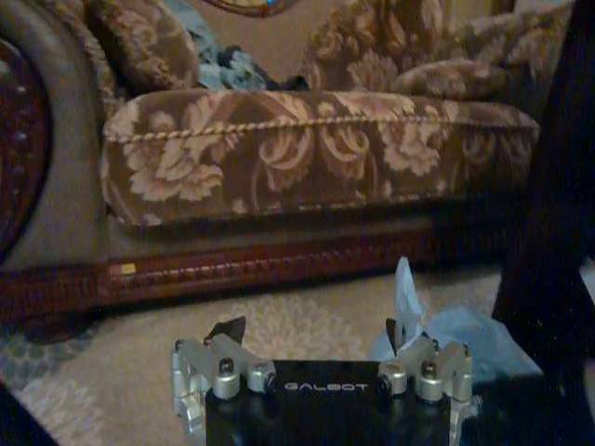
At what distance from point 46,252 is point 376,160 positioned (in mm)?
807

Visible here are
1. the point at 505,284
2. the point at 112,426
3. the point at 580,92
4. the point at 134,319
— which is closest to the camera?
the point at 580,92

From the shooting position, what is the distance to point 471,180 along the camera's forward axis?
916mm

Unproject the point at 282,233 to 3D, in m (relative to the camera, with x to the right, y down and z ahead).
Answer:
(-0.057, 0.018, 0.867)

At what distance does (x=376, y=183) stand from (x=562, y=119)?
1.260ft

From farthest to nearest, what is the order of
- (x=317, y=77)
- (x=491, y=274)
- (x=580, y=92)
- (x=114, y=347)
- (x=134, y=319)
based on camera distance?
(x=317, y=77) > (x=491, y=274) > (x=134, y=319) > (x=114, y=347) > (x=580, y=92)

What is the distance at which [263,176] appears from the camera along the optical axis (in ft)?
2.350

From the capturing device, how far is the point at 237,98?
71.8 cm

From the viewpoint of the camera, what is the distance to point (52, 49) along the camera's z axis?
1.955ft

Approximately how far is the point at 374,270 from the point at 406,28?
3.104ft

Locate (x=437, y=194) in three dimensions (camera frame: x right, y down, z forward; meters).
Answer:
(0.396, -0.067, 0.883)

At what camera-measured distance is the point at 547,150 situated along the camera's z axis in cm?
59.0

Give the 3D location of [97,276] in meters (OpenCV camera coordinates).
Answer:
(-0.500, 0.094, 0.731)

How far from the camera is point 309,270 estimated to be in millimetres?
913

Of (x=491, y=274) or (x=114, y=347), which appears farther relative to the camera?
(x=491, y=274)

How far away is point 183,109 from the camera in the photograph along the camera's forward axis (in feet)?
2.194

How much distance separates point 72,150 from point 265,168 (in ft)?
1.359

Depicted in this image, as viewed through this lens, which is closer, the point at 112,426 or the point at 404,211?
the point at 112,426

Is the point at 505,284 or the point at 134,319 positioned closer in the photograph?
the point at 505,284

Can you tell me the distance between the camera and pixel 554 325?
599 mm

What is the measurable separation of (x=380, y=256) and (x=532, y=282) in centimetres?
42.2

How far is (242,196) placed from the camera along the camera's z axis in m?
0.709

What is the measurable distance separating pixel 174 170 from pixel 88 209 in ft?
0.723
